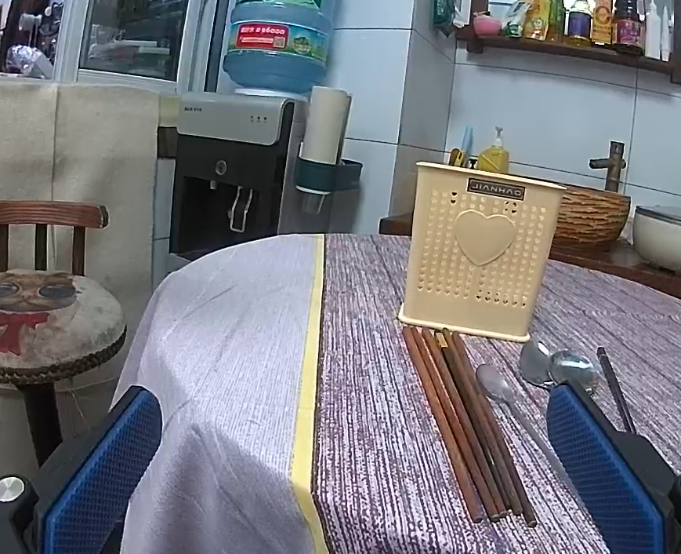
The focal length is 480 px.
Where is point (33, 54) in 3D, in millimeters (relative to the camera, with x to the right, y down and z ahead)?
(-680, -473, 812)

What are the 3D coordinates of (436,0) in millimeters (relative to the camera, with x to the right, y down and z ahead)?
(255, -740, 1122)

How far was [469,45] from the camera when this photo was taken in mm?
1327

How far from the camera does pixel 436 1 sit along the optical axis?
3.664 feet

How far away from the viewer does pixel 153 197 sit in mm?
1111

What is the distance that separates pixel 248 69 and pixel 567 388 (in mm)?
1091

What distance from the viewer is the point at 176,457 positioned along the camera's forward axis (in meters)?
0.278

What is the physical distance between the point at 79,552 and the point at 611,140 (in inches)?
59.18

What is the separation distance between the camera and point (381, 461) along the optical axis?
0.248 meters

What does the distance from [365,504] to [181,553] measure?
0.185 m

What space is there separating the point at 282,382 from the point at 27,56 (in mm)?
987

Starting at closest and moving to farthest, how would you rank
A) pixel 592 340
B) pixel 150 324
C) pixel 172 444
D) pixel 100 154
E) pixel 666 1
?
pixel 172 444
pixel 150 324
pixel 592 340
pixel 100 154
pixel 666 1

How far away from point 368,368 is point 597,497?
280mm

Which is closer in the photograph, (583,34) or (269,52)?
(269,52)

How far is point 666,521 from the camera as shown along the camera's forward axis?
0.059m

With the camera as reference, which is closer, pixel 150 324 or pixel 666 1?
pixel 150 324

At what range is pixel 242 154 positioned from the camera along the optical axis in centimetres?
101.6

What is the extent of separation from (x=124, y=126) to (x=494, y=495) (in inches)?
41.44

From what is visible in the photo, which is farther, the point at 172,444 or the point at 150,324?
the point at 150,324

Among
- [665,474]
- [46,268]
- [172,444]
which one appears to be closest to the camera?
[665,474]

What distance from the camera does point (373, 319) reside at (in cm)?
46.1

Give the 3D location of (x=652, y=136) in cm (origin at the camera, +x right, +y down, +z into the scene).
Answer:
(92.0, -40.4, 115.8)

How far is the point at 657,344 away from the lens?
0.460m
